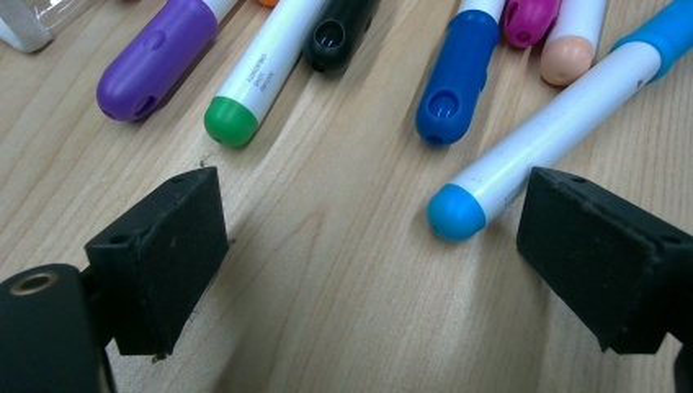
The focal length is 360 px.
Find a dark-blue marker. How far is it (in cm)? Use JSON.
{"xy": [458, 77], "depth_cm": 10.3}
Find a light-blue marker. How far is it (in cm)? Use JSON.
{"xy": [541, 138], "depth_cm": 9.9}
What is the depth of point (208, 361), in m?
0.087
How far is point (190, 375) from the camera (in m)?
0.086
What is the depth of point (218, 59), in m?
0.126
